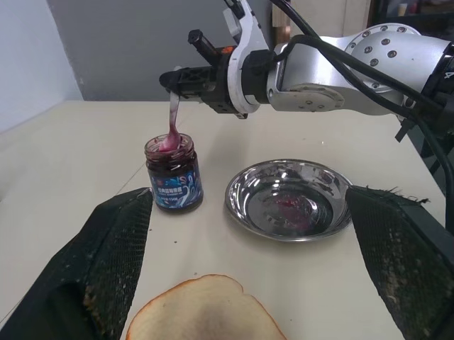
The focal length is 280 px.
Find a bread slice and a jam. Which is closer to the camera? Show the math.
Bread slice: at (208, 307), depth ≈ 20.8 cm
Jam: at (174, 173), depth ≈ 29.0 cm
Compare the depths: 20.8 < 29.0
Closer: bread slice
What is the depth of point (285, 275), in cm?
24.0
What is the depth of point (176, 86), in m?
0.292
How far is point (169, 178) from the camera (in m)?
0.292
